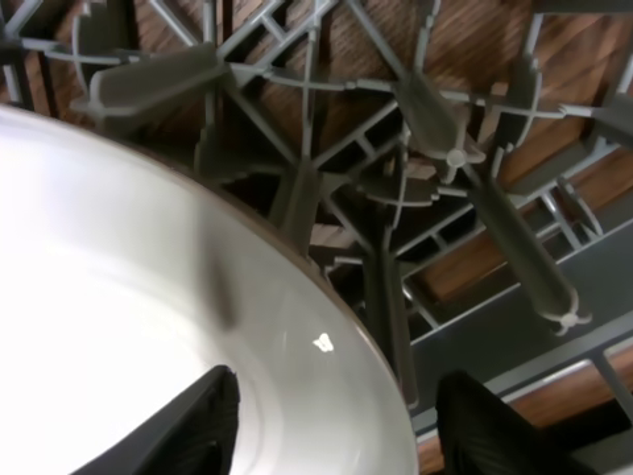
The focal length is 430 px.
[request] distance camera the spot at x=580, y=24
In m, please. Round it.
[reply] 0.15 metres
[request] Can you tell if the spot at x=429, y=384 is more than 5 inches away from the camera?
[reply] yes
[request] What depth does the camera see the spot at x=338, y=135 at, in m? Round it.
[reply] 0.17 metres
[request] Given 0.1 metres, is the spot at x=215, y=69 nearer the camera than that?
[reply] no
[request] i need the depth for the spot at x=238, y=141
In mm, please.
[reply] 169 millimetres
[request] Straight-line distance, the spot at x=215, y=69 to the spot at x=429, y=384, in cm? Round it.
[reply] 15 centimetres
